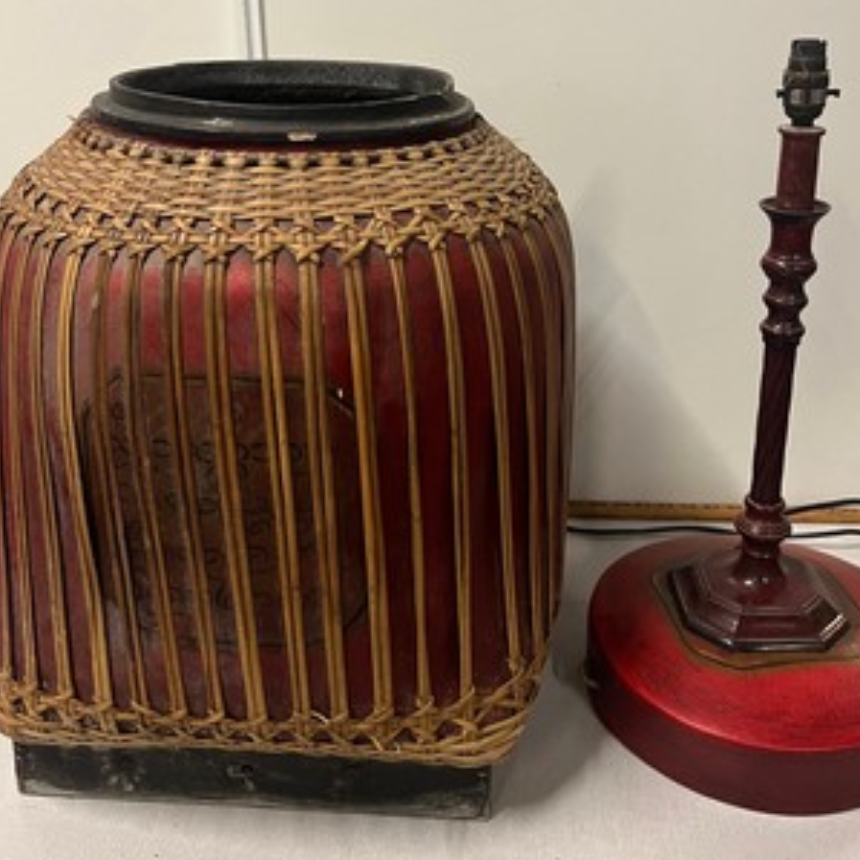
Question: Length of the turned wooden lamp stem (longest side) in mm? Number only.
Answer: 388

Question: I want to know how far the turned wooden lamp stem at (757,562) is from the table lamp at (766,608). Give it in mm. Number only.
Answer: 32

